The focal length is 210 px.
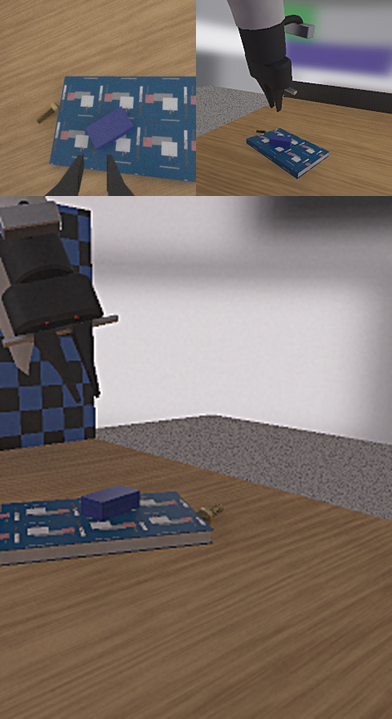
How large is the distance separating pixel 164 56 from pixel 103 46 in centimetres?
10.4

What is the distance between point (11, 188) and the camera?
12.83 inches

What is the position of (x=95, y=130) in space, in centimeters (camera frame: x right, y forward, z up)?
(-0.3, 28.0, -4.5)

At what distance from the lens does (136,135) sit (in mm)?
283

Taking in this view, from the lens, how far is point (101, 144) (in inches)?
10.70

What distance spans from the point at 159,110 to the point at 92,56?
0.498 feet

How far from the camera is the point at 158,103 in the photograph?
0.946ft

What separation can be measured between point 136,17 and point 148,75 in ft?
0.373

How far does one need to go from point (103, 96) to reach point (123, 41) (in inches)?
4.25

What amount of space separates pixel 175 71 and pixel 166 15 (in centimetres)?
10.6

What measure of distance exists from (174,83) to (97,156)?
15.1 cm

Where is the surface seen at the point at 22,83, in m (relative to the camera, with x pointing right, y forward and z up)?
(-0.138, 0.385, 0.027)

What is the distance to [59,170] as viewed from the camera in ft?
1.030

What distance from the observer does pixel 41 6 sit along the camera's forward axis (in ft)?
1.423

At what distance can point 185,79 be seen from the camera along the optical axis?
0.946 feet

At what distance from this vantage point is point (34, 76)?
1.253 ft

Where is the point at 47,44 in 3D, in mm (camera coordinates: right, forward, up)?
(-96, 397, 101)

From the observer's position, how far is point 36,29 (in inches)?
16.46
